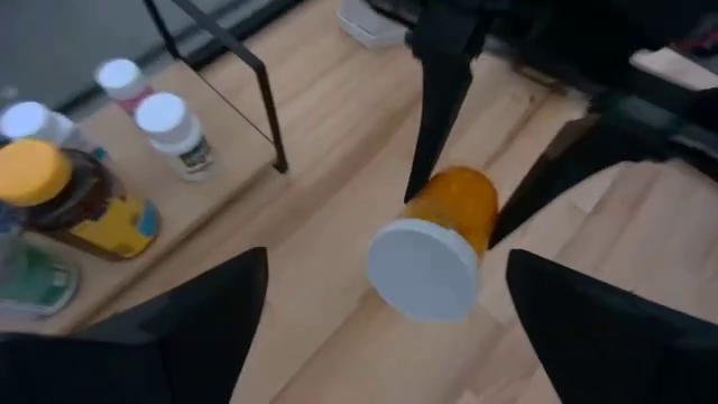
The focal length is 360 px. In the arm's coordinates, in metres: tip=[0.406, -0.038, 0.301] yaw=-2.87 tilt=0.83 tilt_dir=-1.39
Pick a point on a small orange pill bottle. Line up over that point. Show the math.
Small orange pill bottle: pixel (427, 248)
Going straight down, the gripper lands at: (347, 355)
Gap right in the picture ≈ 0.016 m
Gap up in the picture ≈ 0.012 m
Picture right, in the arm's axes = (cos(yaw), sin(yaw)) = (cos(-2.87), sin(-2.87)) = (-0.963, -0.268)
Picture up, in the arm's axes = (-sin(yaw), cos(yaw)) = (0.268, -0.963)
Move = gap right · picture right + gap up · picture up = 0.016 · (-0.963, -0.268) + 0.012 · (0.268, -0.963) = (-0.012, -0.016) m
New position = tip + move = (0.406, -0.038) + (-0.012, -0.016) = (0.394, -0.054) m
Distance to move = √((-0.012)² + (-0.016)²) = 0.02000 m
Lined up to begin with (within 0.02 m)? 0.02000 ≥ 0.02, so no
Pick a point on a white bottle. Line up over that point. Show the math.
White bottle: pixel (165, 119)
Going straight down, the gripper lands at: (347, 355)
Gap right in the picture ≈ -0.171 m
Gap up in the picture ≈ 0.183 m
Picture right, in the arm's axes = (cos(yaw), sin(yaw)) = (cos(-2.87), sin(-2.87)) = (-0.963, -0.268)
Picture up, in the arm's axes = (-sin(yaw), cos(yaw)) = (0.268, -0.963)
Move = gap right · picture right + gap up · picture up = -0.171 · (-0.963, -0.268) + 0.183 · (0.268, -0.963) = (0.214, -0.130) m
New position = tip + move = (0.406, -0.038) + (0.214, -0.130) = (0.620, -0.168) m
Distance to move = √(0.214² + (-0.130)²) = 0.250 m
Lined up to begin with (within 0.02 m)? 0.250 ≥ 0.02, so no
